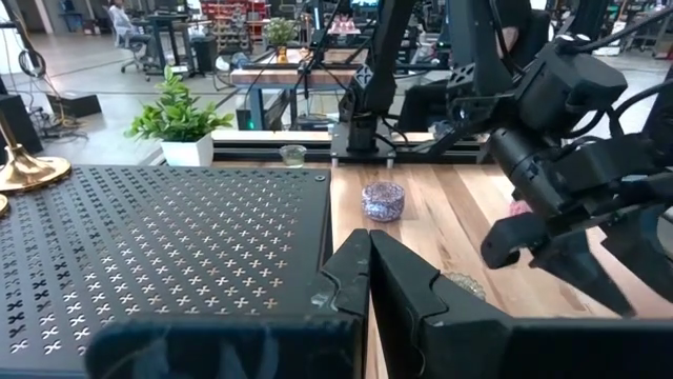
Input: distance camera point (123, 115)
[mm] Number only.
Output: 3484
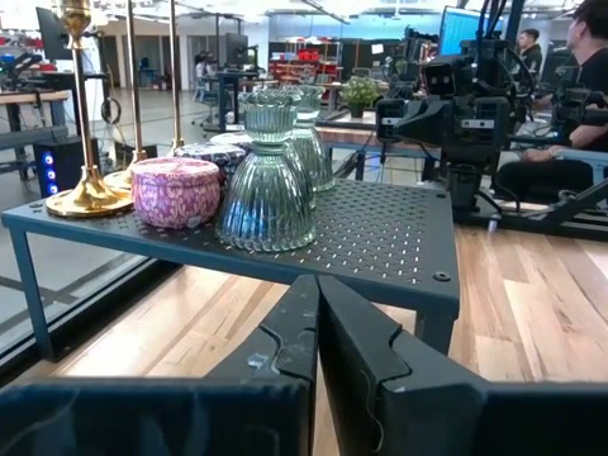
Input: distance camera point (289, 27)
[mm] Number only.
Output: 3598
